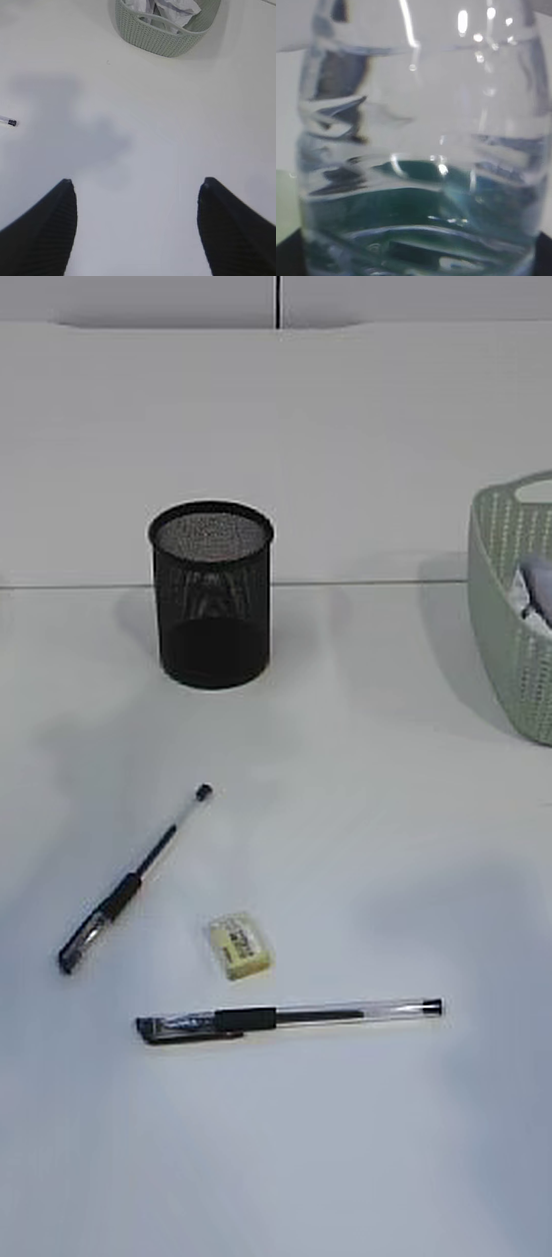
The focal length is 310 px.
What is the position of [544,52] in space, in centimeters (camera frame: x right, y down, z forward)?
(30.4, -19.8, 72.4)

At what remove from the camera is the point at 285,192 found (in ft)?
1.288

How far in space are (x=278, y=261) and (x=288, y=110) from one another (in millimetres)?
589

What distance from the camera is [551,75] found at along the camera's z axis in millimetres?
657

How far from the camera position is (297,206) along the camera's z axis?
38.6 cm

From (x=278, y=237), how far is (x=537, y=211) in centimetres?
31.5

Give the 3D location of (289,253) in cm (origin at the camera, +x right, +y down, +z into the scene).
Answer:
(-2.9, 2.7, 7.5)

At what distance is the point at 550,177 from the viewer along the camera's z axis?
1.419 ft

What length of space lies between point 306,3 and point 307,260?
0.882 metres

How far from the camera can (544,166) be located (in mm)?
449

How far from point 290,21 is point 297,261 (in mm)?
892

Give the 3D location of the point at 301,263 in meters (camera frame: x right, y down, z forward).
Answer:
(-0.025, 0.028, 0.071)

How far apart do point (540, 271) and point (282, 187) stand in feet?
1.247

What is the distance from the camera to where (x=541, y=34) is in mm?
839

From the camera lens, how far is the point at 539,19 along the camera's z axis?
93.0 centimetres

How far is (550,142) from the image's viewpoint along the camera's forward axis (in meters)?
0.487
